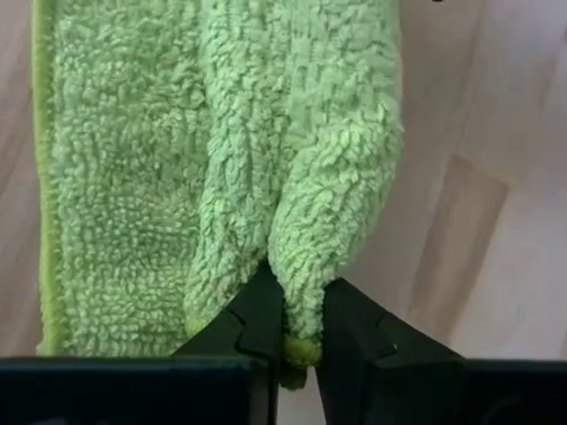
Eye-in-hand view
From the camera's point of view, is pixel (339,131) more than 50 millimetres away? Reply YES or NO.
YES
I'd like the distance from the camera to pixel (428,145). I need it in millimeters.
139 millimetres
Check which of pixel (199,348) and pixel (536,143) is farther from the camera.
Pixel (536,143)
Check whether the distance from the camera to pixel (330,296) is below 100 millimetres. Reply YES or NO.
YES
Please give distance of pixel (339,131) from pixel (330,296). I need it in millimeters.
40 millimetres
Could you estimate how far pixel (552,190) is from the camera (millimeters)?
157 millimetres
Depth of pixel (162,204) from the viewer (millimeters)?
107 millimetres
